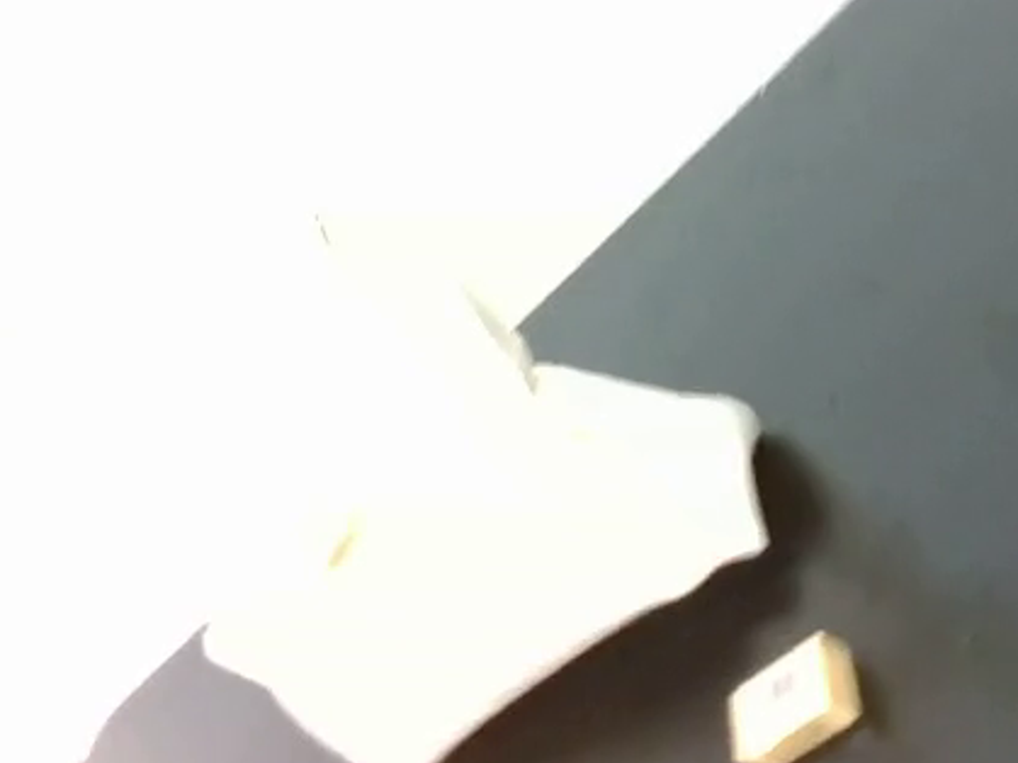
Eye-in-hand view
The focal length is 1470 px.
Looking at the picture, what's the actual width of the eraser at column 795, row 703?
Answer:
2.7 cm.
distance camera the pencil case at column 504, row 577
Answer:
48.5 cm.
Please report the distance between the lens and the eraser at column 795, row 703.
Answer:
40.2 cm.
